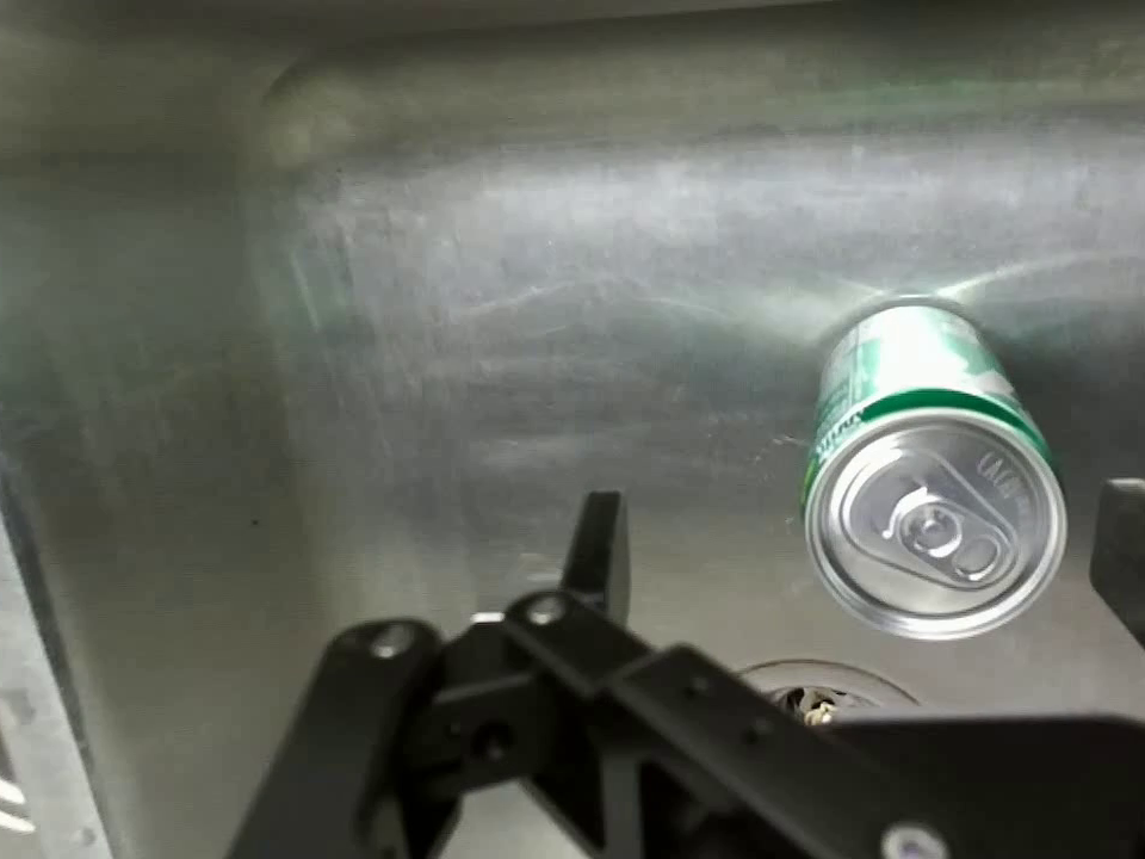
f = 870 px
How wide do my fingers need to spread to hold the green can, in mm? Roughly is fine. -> ~51 mm
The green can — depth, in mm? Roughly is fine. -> ~180 mm
